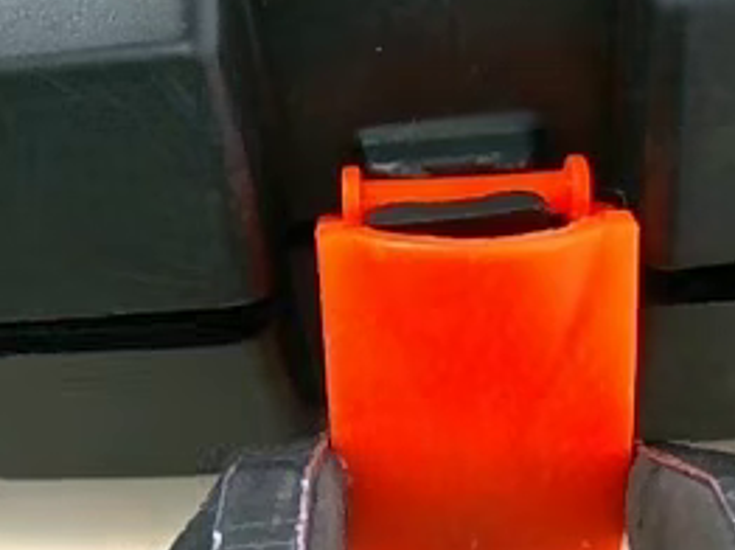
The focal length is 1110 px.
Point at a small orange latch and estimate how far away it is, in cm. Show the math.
Location: (478, 402)
Endpoints: (323, 386), (637, 366)
Size in pixels = √((637 - 323)² + (386 - 366)²) = 315 px
True size ≈ 2.8 cm
Depth = focal length × true size / size in pixels = 1110 × 2.8 / 315 = 9.9 cm
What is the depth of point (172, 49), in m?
0.087
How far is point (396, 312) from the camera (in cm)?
9.6
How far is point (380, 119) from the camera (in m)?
0.099
